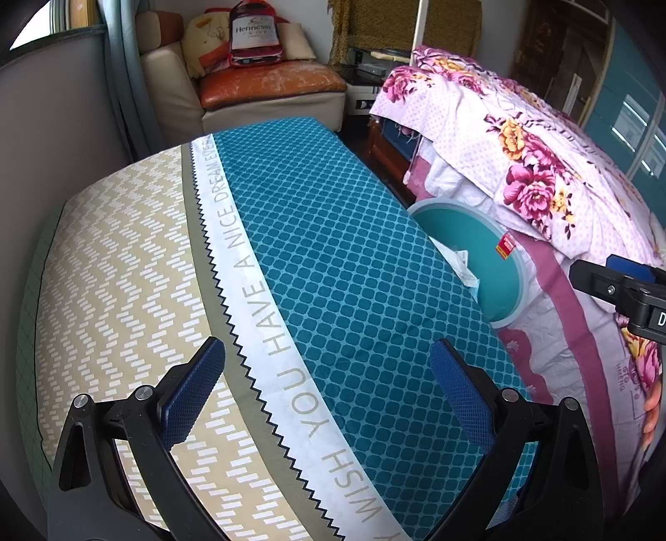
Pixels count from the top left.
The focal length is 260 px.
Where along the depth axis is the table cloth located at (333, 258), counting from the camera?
The depth is 24.9 centimeters.
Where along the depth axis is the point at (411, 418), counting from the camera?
The depth is 16.9 centimeters.
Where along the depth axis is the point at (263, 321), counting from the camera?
The depth is 20.7 centimeters.
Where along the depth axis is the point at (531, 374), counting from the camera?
The depth is 40.3 centimeters.
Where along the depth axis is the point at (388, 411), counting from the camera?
The depth is 17.3 centimeters.
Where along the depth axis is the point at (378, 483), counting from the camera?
The depth is 13.9 centimeters.
